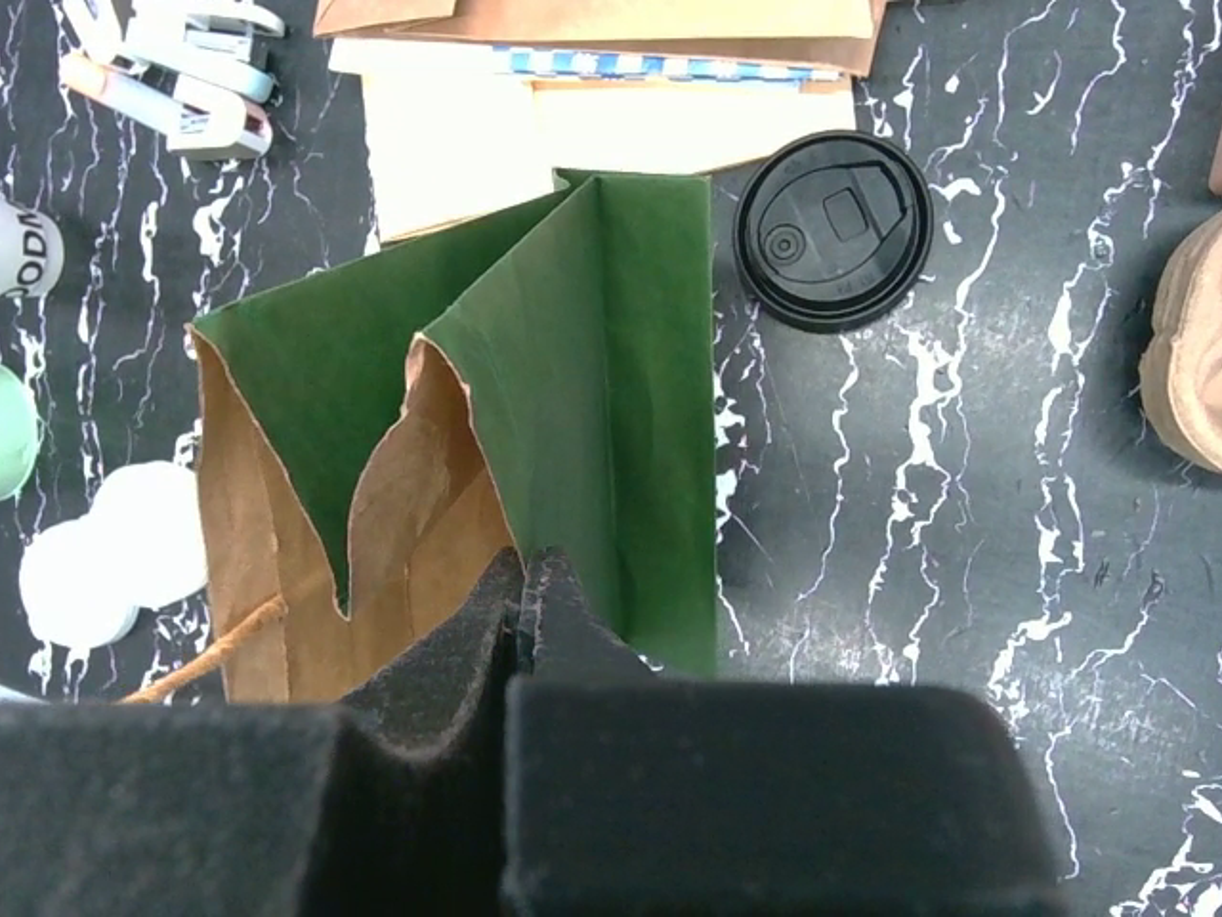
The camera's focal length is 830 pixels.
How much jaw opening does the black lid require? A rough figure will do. around 3 inches
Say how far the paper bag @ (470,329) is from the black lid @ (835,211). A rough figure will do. around 11 inches
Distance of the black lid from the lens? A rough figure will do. around 15 inches
